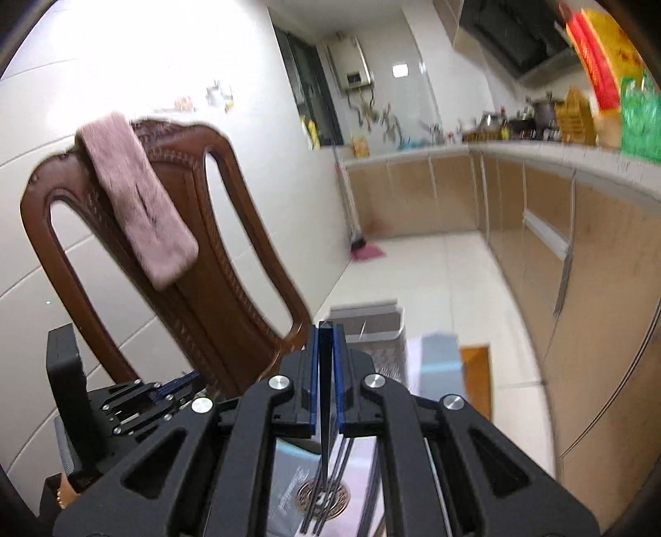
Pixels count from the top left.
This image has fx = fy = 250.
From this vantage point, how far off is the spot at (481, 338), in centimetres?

97.2 centimetres.

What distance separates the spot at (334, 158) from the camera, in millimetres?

1945 millimetres.

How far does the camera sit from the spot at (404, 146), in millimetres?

2037 millimetres.

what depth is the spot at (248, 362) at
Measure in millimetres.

416 millimetres.

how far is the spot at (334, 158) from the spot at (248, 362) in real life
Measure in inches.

73.7 inches.

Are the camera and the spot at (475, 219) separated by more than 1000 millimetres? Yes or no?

Yes.

